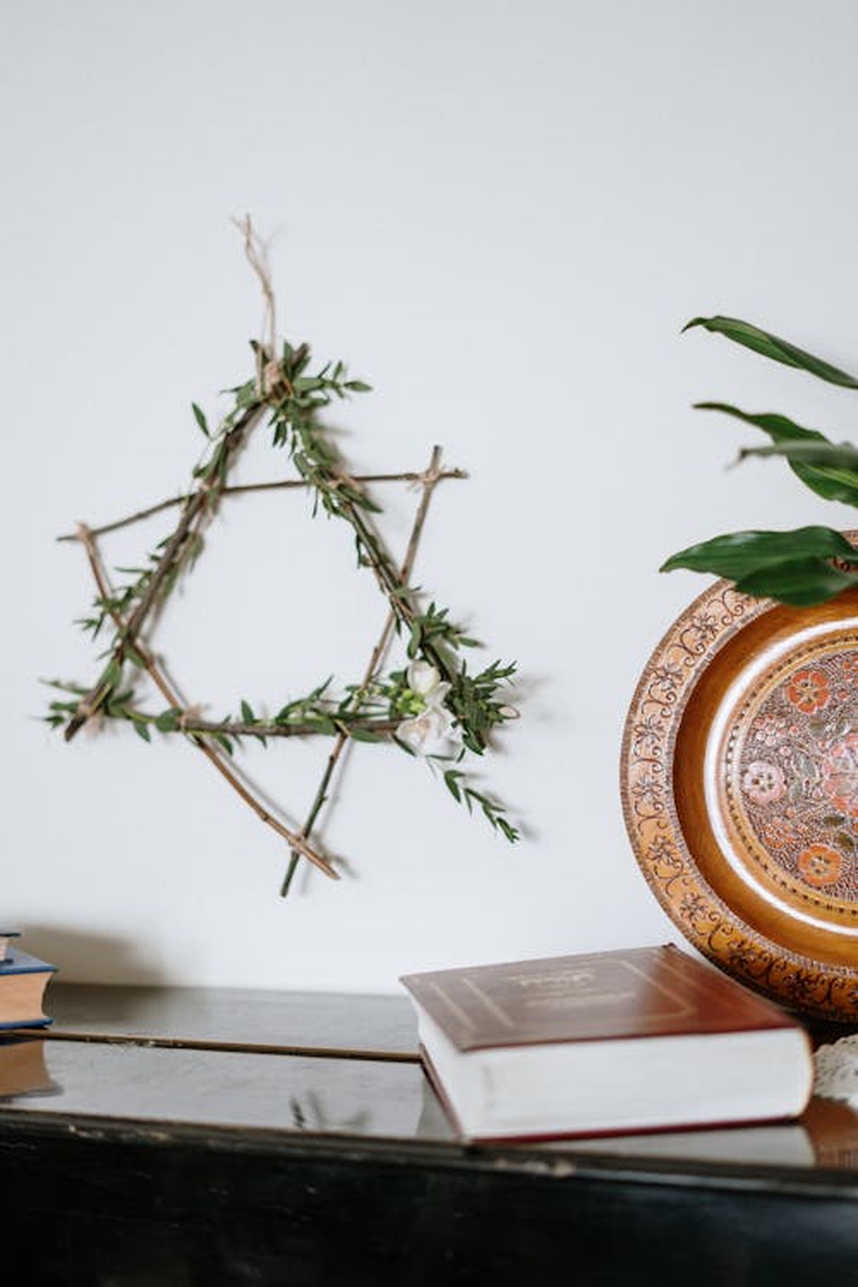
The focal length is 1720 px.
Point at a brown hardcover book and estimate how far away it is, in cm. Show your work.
Location: (604, 1047)
Edge pixels: (419, 1033), (810, 1057)
Span in the image = sqrt((810 - 419)^2 + (1057 - 1033)^2) = 392 px
Actual span: about 20.0 cm
Distance = focal length * actual span / span in the image = 1720 * 20.0 / 392 = 87.8 cm
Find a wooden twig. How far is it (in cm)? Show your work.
Location: (373, 663)
Edge pixels: (283, 896), (438, 447)
Span in the image = sqrt((438 - 283)^2 + (896 - 447)^2) = 475 px
Actual span: about 33.5 cm
Distance = focal length * actual span / span in the image = 1720 * 33.5 / 475 = 121.3 cm
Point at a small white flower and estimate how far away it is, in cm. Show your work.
Location: (431, 716)
Edge pixels: (422, 661), (435, 754)
Span in the image = sqrt((435 - 422)^2 + (754 - 661)^2) = 94 px
Actual span: about 6.3 cm
Distance = focal length * actual span / span in the image = 1720 * 6.3 / 94 = 115.3 cm
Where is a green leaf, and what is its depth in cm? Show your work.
Location: (761, 551)
Edge pixels: (663, 563), (846, 541)
Span in the image = sqrt((846 - 663)^2 + (563 - 541)^2) = 184 px
Actual span: about 10.7 cm
Distance = focal length * actual span / span in the image = 1720 * 10.7 / 184 = 100.0 cm
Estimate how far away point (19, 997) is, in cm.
110.7
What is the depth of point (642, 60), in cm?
118.4
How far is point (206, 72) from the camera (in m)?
1.283
